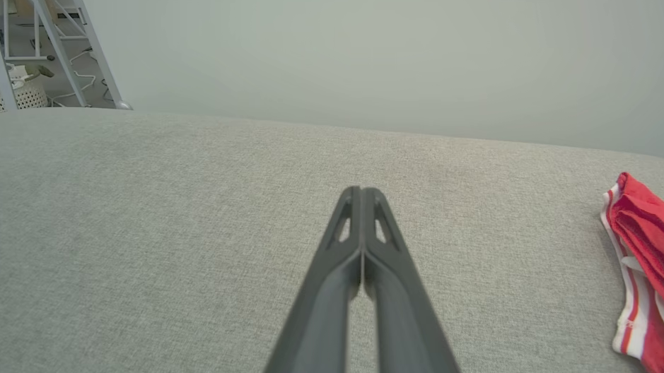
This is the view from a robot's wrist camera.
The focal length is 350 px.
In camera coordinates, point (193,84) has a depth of 74.9 cm.
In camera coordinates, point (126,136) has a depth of 44.4 cm.
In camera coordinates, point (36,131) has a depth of 47.3 cm.
